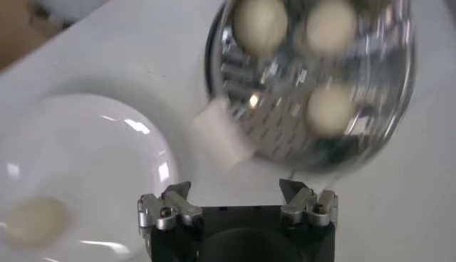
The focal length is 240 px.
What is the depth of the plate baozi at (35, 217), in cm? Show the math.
True size ≈ 8.7 cm
Edges: (27, 200), (48, 243)
Apparent size = √((48 − 27)² + (243 − 200)²) = 48 px
Depth = focal length × true size ÷ apparent size = 240 × 8.7 ÷ 48 = 43.5 cm
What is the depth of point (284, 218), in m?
0.149
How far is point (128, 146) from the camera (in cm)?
44.5
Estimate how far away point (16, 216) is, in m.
0.399
